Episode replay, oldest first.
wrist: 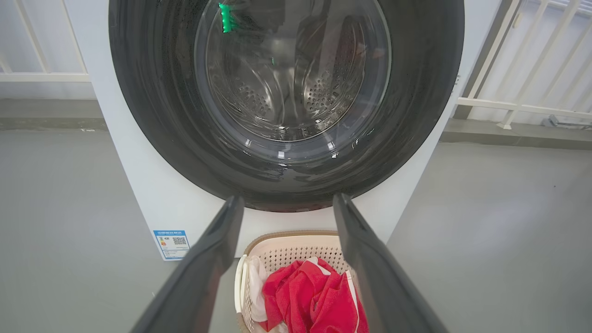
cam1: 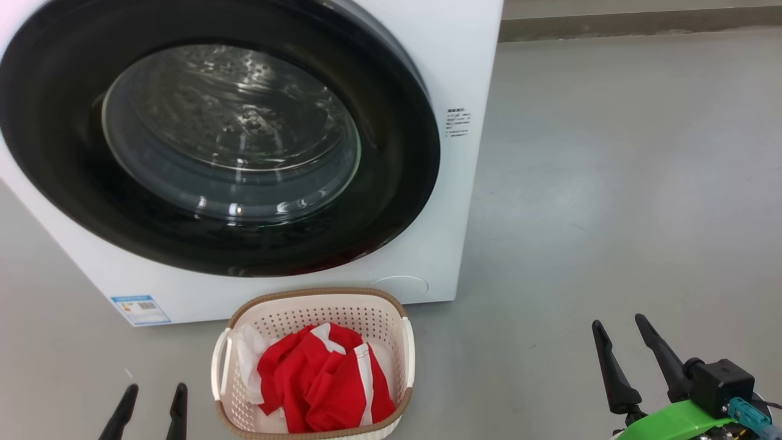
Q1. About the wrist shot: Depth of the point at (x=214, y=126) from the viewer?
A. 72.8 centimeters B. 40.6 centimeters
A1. B

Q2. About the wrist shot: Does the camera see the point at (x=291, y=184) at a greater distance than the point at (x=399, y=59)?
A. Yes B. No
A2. A

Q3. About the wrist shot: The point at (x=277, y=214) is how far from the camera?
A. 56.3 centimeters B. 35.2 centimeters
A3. A

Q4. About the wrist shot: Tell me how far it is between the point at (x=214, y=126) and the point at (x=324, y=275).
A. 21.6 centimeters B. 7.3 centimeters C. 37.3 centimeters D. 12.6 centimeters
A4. C

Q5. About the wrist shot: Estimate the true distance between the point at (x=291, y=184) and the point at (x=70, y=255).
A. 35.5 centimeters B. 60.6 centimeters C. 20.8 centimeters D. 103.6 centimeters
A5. B

